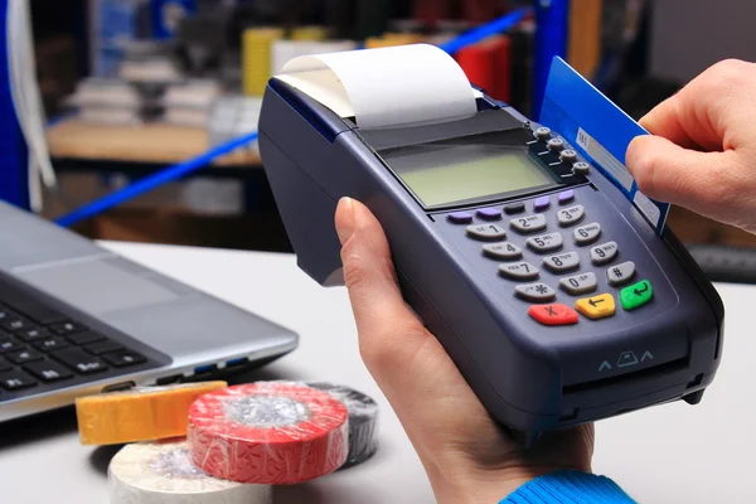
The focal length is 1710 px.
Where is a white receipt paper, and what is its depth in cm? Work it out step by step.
Pixel: (384, 85)
Edge pixels: (276, 77), (475, 95)
Size in pixels = √((475 - 276)² + (95 - 77)²) = 200 px
True size ≈ 8.0 cm
Depth = focal length × true size / size in pixels = 1710 × 8.0 / 200 = 68.4 cm
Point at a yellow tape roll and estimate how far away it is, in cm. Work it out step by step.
Pixel: (139, 413)
Edge pixels: (78, 426), (227, 384)
Size in pixels = √((227 - 78)² + (426 - 384)²) = 155 px
True size ≈ 6.0 cm
Depth = focal length × true size / size in pixels = 1710 × 6.0 / 155 = 66.2 cm
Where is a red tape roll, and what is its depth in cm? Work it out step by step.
Pixel: (269, 434)
Edge pixels: (188, 434), (348, 434)
Size in pixels = 348 - 188 = 160 px
True size ≈ 6.0 cm
Depth = focal length × true size / size in pixels = 1710 × 6.0 / 160 = 64.1 cm
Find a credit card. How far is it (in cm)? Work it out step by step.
Pixel: (597, 134)
Edge pixels: (551, 68), (664, 224)
Size in pixels = √((664 - 551)² + (224 - 68)²) = 193 px
True size ≈ 7.5 cm
Depth = focal length × true size / size in pixels = 1710 × 7.5 / 193 = 66.5 cm
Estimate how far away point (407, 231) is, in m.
0.630
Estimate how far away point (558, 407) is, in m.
0.591
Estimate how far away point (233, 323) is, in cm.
78.7
